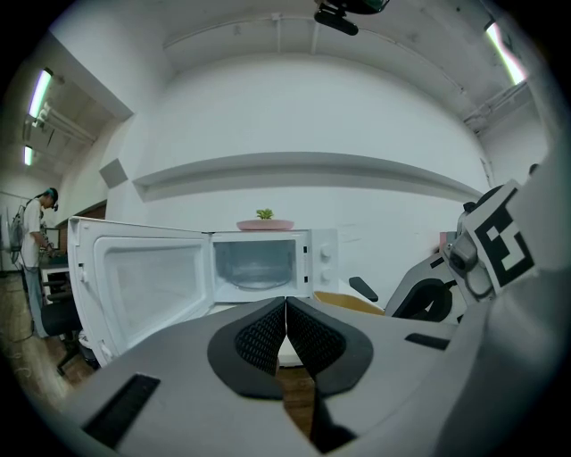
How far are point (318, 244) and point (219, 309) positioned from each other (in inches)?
15.48

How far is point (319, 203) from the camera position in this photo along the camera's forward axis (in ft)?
2.871

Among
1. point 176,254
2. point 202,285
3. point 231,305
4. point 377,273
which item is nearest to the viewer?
point 176,254

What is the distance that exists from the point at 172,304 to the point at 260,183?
31.99 inches

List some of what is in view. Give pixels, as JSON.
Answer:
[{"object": "person", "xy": [36, 241]}]

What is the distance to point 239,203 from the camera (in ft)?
2.850

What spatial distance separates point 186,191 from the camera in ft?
2.853

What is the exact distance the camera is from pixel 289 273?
1.926 ft

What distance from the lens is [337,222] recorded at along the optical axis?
869 millimetres

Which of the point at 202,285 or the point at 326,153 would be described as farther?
the point at 326,153

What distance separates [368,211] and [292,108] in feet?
2.989

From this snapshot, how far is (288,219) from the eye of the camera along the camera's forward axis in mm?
867

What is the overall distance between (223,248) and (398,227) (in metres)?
1.211

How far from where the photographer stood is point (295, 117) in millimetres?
745

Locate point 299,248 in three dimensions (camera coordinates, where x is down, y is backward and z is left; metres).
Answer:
(0.068, -0.456, -0.050)

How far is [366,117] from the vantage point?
2.489ft

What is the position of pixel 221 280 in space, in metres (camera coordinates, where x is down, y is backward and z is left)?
(0.215, -0.508, 0.260)

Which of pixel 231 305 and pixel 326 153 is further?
pixel 326 153
